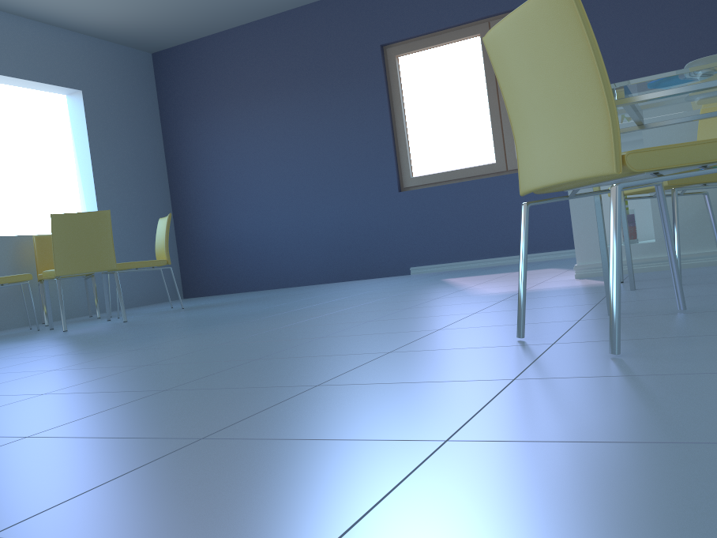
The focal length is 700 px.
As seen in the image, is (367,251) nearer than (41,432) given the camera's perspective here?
No

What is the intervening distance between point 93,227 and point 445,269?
284cm

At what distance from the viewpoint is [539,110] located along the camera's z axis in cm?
146

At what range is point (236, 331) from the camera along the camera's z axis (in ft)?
9.02

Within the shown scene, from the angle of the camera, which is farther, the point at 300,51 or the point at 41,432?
the point at 300,51

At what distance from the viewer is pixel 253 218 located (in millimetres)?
6655

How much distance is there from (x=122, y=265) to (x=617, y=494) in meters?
4.64

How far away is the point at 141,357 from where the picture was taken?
7.39ft

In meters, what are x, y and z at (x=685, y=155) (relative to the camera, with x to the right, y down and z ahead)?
(0.61, -0.21, 1.32)

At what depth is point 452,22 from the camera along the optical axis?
5.66 m

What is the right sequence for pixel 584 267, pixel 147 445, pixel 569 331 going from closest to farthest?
pixel 147 445, pixel 569 331, pixel 584 267

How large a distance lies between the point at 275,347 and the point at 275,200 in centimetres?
457

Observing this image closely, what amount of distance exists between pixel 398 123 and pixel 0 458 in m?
5.21

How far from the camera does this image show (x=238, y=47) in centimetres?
659

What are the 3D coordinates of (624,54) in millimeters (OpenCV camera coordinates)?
(1944, -1572, 5121)

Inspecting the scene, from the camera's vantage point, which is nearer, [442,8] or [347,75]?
[442,8]

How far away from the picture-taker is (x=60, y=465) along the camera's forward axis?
998 mm

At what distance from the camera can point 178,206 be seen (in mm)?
7041

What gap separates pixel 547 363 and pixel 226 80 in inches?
234

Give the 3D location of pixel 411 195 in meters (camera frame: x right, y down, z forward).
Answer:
(0.44, -0.62, 5.93)

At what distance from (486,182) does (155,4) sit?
311 cm

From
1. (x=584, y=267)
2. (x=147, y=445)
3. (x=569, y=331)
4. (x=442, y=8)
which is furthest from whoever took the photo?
(x=442, y=8)

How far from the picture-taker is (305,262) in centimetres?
645
